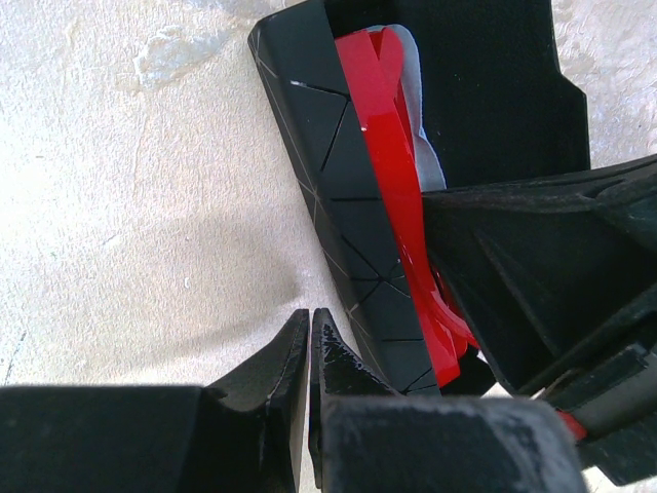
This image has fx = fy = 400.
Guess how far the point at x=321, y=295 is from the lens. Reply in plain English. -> Measured from the camera, the point at x=321, y=295 is 16.8 cm away.
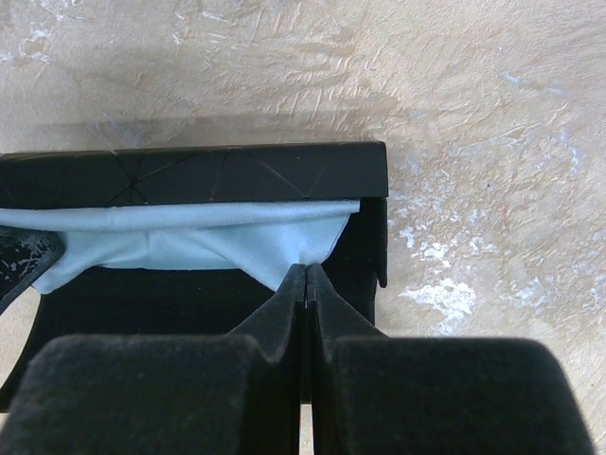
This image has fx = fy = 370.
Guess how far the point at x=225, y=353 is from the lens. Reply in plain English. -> Measured from the camera, the point at x=225, y=353 is 3.4 cm away.
